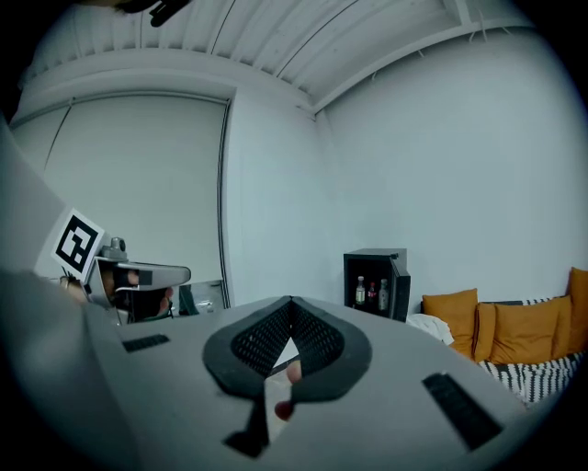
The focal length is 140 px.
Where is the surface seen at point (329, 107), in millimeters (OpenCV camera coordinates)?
(442, -1532, 1349)

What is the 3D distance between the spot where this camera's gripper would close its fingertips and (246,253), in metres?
0.841

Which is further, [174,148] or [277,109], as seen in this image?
[277,109]

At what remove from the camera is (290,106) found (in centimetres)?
124.1

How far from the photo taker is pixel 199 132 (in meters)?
0.876

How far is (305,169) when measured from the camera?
1.283 m

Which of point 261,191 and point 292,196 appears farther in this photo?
point 292,196

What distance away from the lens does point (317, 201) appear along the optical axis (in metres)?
1.348

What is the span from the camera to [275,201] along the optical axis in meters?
1.054

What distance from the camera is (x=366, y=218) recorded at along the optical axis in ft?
3.803

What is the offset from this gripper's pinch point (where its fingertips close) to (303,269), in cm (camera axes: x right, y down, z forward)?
(9.5, 28.3, 107.5)

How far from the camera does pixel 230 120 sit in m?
0.888

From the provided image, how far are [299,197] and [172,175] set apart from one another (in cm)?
103.3

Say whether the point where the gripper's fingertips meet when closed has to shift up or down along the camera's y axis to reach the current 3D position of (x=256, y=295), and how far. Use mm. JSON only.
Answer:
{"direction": "down", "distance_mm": 395}

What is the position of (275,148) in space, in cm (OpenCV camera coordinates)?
(-15.7, -70.8, 108.1)

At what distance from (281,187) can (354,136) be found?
3.016ft

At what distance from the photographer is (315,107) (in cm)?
132.8

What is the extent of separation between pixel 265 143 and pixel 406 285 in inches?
50.07

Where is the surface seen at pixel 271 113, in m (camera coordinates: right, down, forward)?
(-0.209, -1.116, 1.078)

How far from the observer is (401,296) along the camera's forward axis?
0.356m

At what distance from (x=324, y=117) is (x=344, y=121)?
0.986 ft

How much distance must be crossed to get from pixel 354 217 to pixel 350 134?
858 millimetres

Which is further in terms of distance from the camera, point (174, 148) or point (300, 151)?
point (300, 151)

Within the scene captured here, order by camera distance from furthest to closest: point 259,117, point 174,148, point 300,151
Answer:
point 300,151 > point 259,117 > point 174,148

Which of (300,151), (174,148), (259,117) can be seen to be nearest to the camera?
(174,148)

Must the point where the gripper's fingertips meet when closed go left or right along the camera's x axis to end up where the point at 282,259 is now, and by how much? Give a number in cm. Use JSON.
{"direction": "left", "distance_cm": 7.9}

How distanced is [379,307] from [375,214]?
735mm
